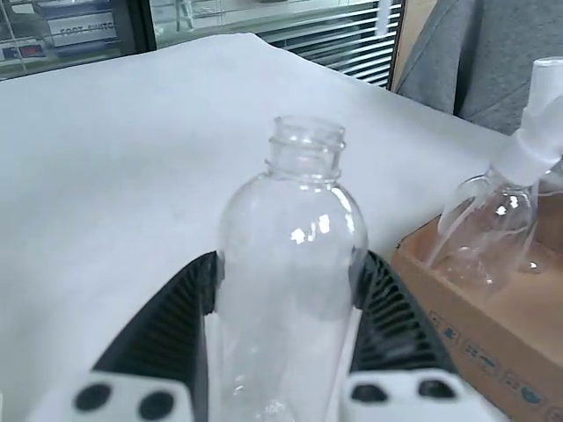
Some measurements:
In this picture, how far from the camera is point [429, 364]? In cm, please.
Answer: 8.3 centimetres.
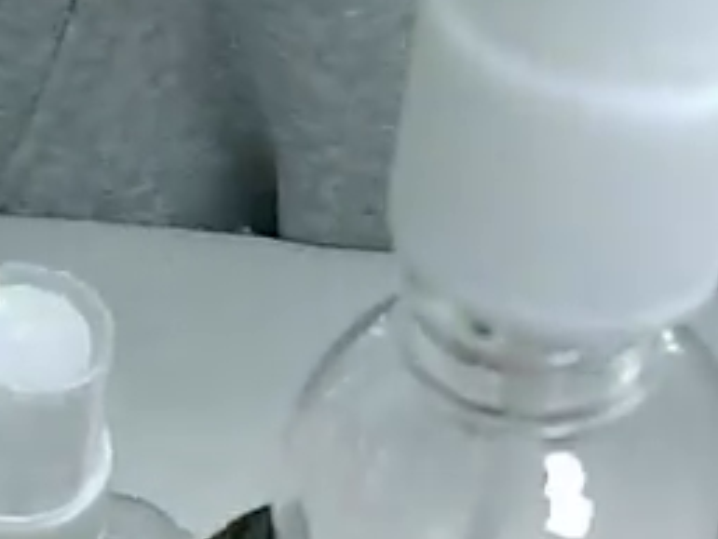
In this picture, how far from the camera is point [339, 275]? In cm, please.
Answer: 38.1 centimetres.
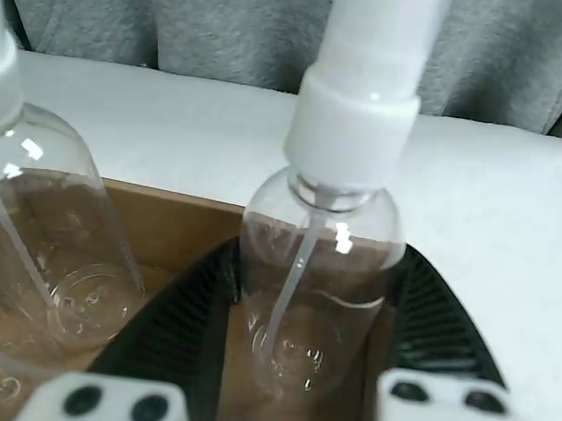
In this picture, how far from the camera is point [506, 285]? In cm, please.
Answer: 20.7 centimetres.
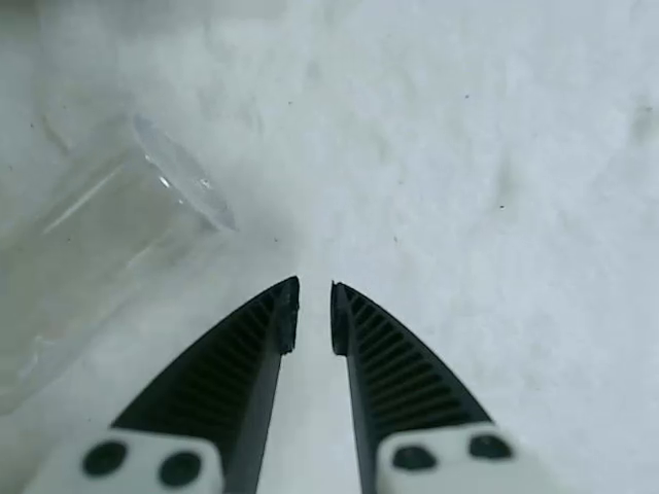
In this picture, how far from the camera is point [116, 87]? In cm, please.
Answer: 13.8 centimetres.
